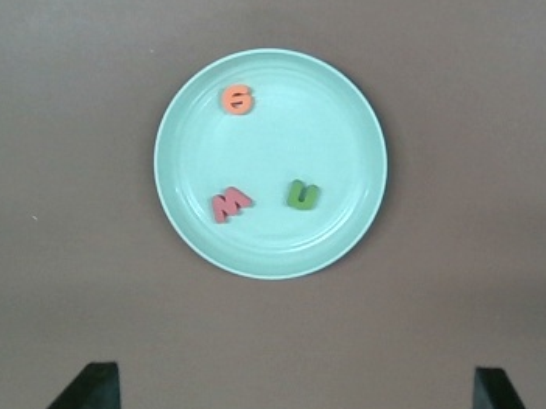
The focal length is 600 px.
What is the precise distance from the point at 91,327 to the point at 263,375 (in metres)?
0.168

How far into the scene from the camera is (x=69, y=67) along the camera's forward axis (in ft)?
1.794

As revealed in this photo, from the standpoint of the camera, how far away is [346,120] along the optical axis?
51.0cm

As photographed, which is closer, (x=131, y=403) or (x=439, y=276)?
(x=439, y=276)

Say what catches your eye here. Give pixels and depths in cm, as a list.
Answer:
- green plate (190,118): 52.5 cm

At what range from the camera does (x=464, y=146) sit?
51.3 centimetres

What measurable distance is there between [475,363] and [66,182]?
0.410m

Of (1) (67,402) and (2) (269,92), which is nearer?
(1) (67,402)

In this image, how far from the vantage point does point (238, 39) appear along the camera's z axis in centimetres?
52.1

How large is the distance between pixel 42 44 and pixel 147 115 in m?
0.110

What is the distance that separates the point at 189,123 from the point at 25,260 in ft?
0.679

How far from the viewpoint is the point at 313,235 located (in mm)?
540

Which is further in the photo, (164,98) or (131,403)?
(131,403)

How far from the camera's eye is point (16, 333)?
0.606m

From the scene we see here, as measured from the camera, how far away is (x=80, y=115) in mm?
554

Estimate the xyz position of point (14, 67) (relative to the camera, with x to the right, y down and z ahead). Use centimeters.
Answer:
(-22.8, -12.3, 55.3)

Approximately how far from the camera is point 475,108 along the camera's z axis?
0.505m

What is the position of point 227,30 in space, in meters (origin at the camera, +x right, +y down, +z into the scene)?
(-0.039, -0.152, 0.521)
